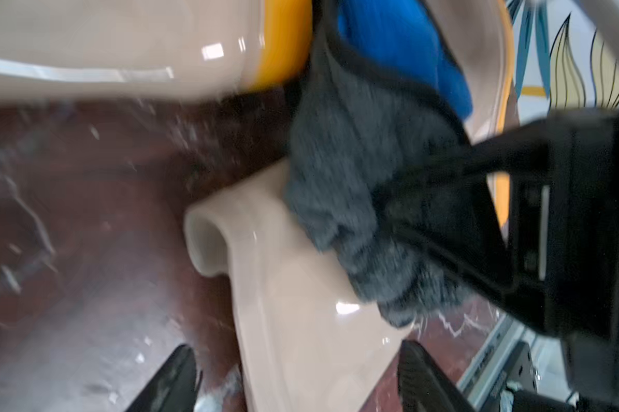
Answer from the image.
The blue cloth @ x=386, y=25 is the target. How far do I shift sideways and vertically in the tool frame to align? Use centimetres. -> 3.5cm right, 7.0cm up
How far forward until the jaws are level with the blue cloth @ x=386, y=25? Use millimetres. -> 81mm
